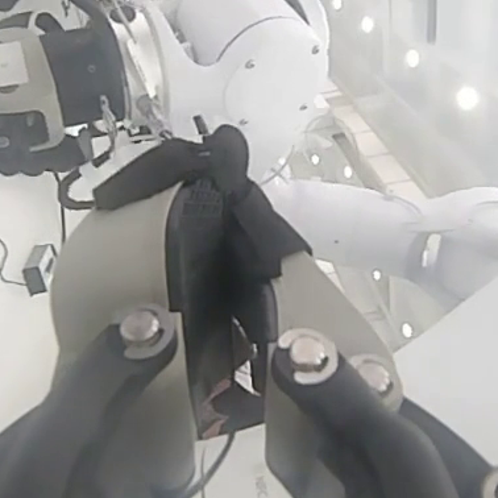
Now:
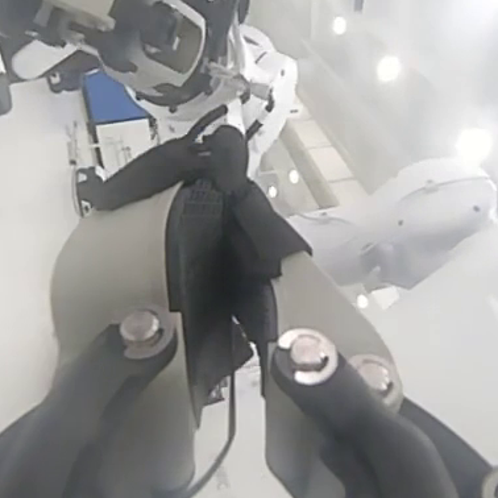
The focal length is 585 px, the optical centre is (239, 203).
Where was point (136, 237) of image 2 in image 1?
moved
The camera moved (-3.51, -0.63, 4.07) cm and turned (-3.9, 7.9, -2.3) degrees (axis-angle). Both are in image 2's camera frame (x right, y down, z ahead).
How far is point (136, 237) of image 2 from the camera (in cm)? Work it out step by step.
Same point in image 1: it moved, so can't triangulate
Estimated depth ≈ 11.4 cm
